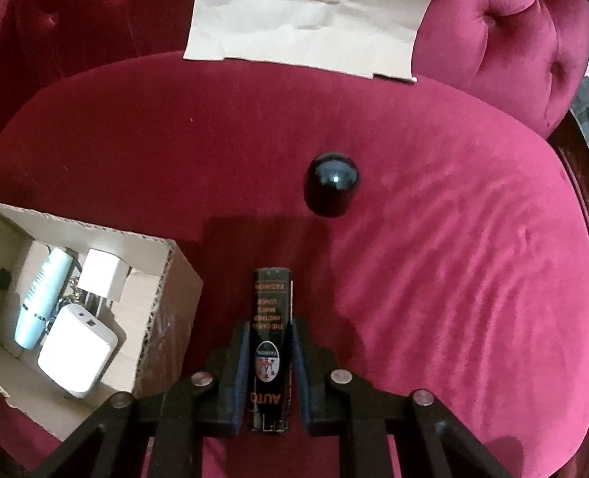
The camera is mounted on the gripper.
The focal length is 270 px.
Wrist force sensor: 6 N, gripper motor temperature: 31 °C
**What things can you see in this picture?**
There is an open box holding a light blue tube and some white items, a shiny black rounded object, a slim dark printed packet, and a pale sheet, all on a red cushioned seat.

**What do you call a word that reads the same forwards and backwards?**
A palindrome

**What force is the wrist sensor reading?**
6 N

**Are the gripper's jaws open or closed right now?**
The gripper is open, with its two jaws on either side of a slim dark object.

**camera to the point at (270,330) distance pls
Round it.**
11 cm.

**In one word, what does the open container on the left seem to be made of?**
Cardboard

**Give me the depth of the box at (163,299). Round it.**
11 cm.

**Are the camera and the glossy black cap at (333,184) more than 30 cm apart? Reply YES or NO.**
NO.

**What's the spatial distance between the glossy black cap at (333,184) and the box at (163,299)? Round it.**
12 cm.

